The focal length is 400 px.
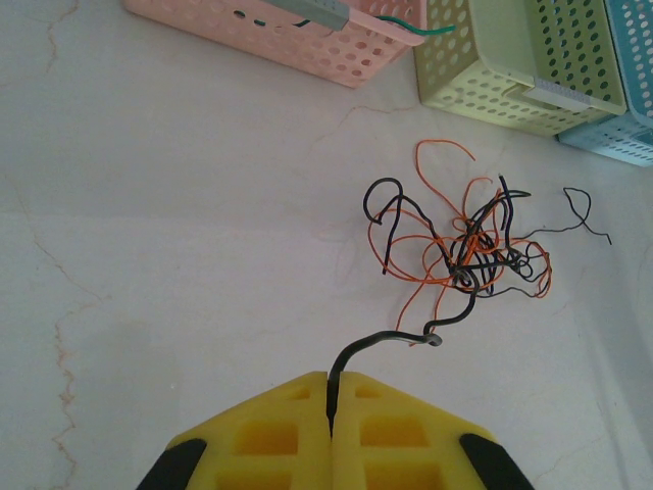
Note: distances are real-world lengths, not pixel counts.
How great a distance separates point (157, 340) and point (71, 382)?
4.8cm

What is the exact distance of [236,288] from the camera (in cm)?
27.1

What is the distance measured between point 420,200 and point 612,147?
0.300 metres

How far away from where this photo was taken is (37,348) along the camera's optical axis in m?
0.216

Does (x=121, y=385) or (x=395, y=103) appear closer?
(x=121, y=385)

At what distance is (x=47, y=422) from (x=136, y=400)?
4.3 cm

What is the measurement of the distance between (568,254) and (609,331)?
0.099 m

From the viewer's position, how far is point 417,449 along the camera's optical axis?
63mm

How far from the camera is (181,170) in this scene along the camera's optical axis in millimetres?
272

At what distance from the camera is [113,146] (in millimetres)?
256

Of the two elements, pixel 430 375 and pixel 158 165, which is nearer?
pixel 158 165

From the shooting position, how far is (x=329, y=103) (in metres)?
0.339

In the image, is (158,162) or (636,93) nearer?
(158,162)

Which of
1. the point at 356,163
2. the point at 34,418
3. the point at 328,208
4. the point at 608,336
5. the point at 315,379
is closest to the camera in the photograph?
the point at 315,379

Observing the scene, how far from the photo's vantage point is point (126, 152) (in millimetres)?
258

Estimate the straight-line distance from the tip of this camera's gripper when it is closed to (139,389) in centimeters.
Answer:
18.6

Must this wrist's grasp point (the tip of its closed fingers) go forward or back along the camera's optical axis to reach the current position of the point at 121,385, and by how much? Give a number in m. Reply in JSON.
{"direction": "forward", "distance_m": 0.137}

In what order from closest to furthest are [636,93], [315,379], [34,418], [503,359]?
[315,379]
[34,418]
[503,359]
[636,93]

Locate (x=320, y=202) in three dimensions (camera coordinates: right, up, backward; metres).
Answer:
(-0.005, 0.033, -0.315)

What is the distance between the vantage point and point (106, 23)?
0.270 meters

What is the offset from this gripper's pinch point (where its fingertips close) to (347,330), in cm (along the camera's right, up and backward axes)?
(1.4, -2.9, -20.8)

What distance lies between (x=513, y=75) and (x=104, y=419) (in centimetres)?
38.2

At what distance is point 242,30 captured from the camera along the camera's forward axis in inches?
11.18

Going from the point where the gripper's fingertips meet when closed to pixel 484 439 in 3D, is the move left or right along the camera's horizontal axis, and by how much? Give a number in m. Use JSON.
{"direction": "right", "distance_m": 0.024}

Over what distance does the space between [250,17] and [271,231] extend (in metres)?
0.146

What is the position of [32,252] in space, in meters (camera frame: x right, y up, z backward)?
(-0.167, -0.005, -0.224)

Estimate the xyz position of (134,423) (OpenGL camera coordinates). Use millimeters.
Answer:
(-111, -103, -228)
